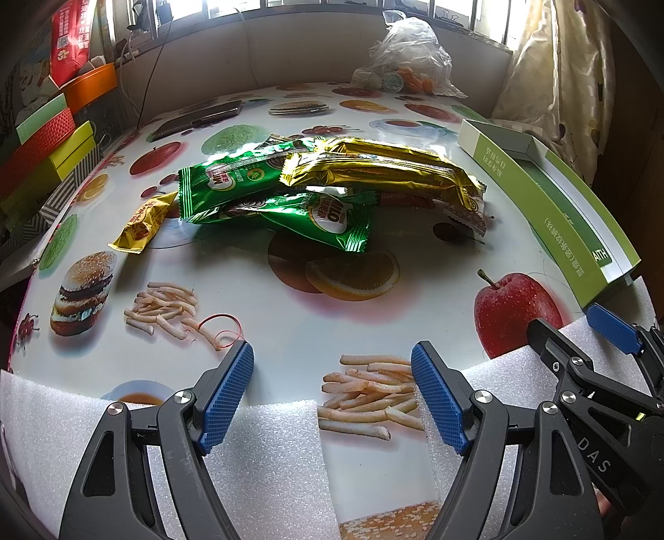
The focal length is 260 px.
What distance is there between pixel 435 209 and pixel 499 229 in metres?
0.06

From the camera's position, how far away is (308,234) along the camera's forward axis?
0.478ft

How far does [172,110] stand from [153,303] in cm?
57.5

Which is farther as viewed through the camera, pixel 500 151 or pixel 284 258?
pixel 500 151

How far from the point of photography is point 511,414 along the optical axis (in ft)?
0.20

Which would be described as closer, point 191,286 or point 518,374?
point 518,374

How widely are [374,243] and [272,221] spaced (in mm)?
66

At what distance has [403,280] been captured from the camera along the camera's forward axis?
0.15 meters

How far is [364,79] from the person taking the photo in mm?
411

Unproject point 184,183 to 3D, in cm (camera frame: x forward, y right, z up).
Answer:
(15.9, -10.9, 7.1)

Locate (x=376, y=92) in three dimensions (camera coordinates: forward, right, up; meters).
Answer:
(0.411, 0.093, 0.380)

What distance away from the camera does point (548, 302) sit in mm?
135

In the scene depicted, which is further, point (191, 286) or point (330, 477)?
point (191, 286)

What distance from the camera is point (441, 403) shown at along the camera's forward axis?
0.08m

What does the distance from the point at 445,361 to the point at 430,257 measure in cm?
6.8

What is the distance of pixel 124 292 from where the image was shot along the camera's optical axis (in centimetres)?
13.9

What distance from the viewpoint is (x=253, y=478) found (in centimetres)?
8.2
